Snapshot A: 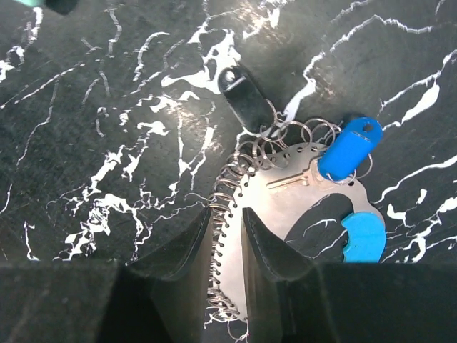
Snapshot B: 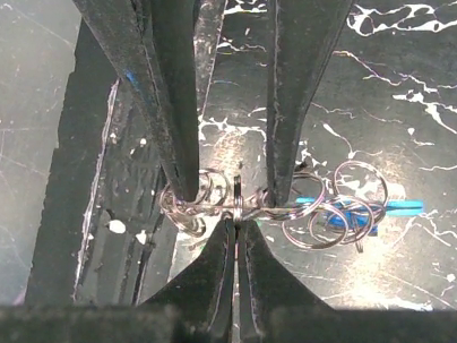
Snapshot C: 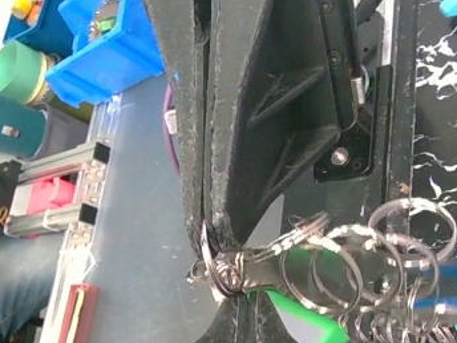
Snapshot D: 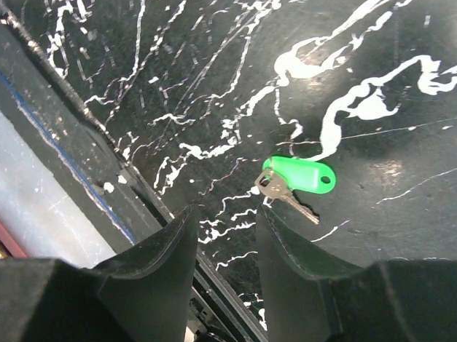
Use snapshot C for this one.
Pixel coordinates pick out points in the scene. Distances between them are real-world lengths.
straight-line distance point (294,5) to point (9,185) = 39.0 inches
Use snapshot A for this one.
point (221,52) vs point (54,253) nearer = point (221,52)
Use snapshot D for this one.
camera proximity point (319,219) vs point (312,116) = point (312,116)
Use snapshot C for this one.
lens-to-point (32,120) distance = 87.8 inches
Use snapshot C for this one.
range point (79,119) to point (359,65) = 92.5 inches
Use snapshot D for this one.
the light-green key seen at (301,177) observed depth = 7.4 inches
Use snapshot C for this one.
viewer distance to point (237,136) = 5.4 inches
